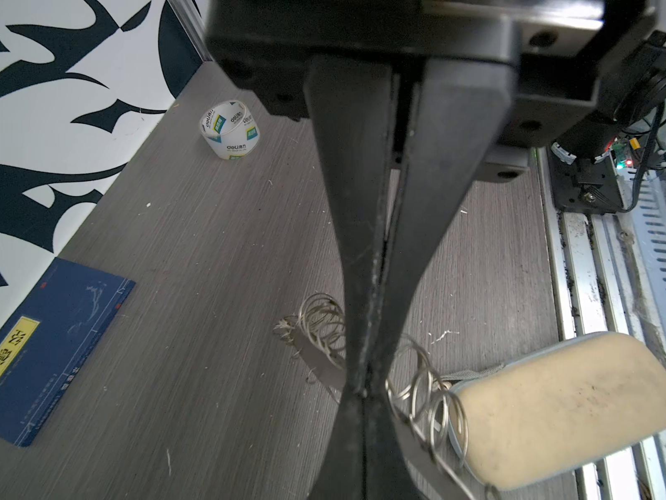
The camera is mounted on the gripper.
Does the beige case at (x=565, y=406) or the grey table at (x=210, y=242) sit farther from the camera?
The grey table.

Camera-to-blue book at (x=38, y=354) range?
39.2 cm.

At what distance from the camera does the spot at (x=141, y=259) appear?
44.5 cm.

